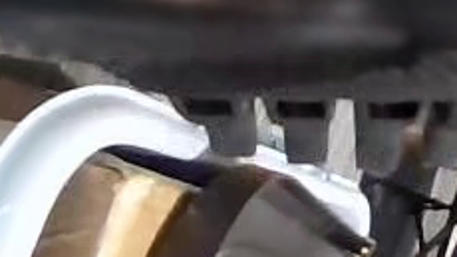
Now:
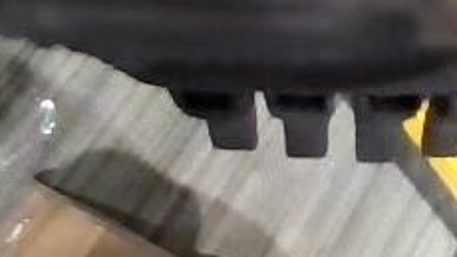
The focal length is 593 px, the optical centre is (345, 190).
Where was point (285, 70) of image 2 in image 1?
on the gripper
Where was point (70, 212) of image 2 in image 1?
out of view
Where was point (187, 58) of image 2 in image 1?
on the gripper
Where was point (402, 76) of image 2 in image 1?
on the gripper
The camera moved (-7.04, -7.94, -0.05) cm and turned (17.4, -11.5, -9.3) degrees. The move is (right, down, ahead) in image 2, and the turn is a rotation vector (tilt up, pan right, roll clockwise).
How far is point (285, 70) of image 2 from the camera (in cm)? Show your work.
In image 1: it moves with the camera, so can't triangulate
Estimated depth ≈ 6.7 cm
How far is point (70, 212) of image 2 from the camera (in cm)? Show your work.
In image 1: out of view, so can't triangulate
Estimated depth ≈ 58.6 cm
